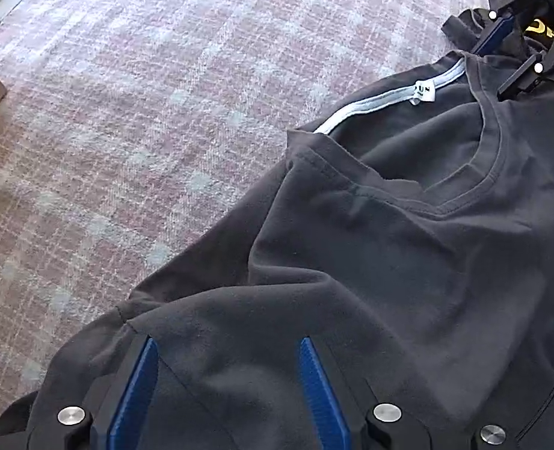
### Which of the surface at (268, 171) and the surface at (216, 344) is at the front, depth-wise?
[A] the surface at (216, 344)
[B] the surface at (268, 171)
A

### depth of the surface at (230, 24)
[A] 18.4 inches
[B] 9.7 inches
B

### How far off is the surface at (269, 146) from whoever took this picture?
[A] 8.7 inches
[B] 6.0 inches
A

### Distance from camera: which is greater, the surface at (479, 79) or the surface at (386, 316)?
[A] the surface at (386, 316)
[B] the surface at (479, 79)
B

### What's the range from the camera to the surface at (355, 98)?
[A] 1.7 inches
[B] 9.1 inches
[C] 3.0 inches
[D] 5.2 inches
B

